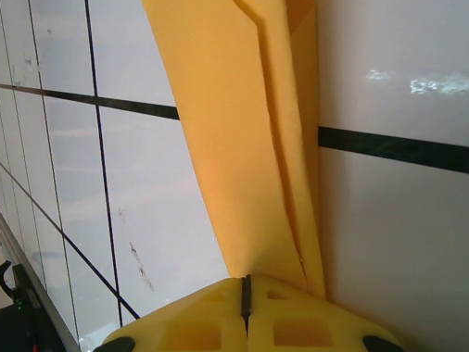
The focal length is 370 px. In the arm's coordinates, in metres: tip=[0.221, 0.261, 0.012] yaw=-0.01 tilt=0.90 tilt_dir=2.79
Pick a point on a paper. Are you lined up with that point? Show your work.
Paper: at (240, 104)
Where the gripper would land if lowered straight down: (263, 290)
Error right in the picture: about 0.007 m (measured parallel to the ground, though from here the point appears left of the landing spot)
Error up in the picture: about 0.049 m
Picture right, in the arm's axes = (cos(yaw), sin(yaw)) = (cos(-0.01), sin(-0.01)) = (1.000, -0.010)
Picture up, in the arm's axes = (-sin(yaw), cos(yaw)) = (0.010, 1.000)
Move = error right * picture right + error up * picture up = 0.007 * (1.000, -0.010) + 0.049 * (0.010, 1.000) = (0.007, 0.049) m
Target = tip + move = (0.221, 0.261) + (0.007, 0.049) = (0.228, 0.310) m
Distance to move = sqrt(0.007^2 + 0.049^2) = 0.049 m
Lined up (within 0.02 m)? 0.049 >= 0.02, so no
